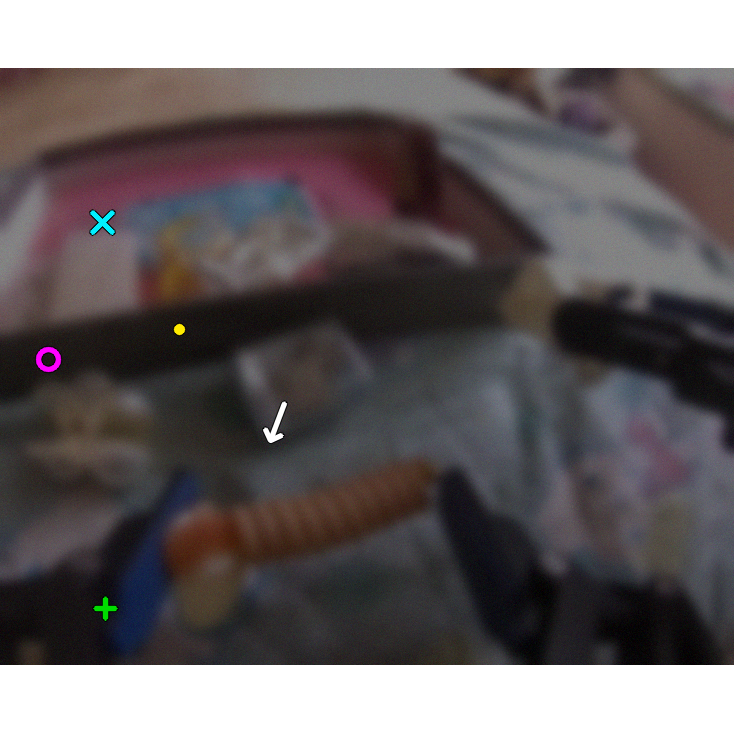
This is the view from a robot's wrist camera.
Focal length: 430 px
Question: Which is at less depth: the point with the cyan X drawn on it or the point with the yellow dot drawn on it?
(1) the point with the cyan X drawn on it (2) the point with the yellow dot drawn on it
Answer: (2)

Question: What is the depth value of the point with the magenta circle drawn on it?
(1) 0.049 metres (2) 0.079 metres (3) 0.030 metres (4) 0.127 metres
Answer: (4)

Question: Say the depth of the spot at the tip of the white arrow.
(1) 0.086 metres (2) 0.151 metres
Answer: (2)

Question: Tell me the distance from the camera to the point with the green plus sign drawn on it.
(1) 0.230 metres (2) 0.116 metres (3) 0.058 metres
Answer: (3)

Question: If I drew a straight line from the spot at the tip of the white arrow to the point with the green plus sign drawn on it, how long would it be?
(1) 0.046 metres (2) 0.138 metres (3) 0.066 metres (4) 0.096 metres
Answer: (4)

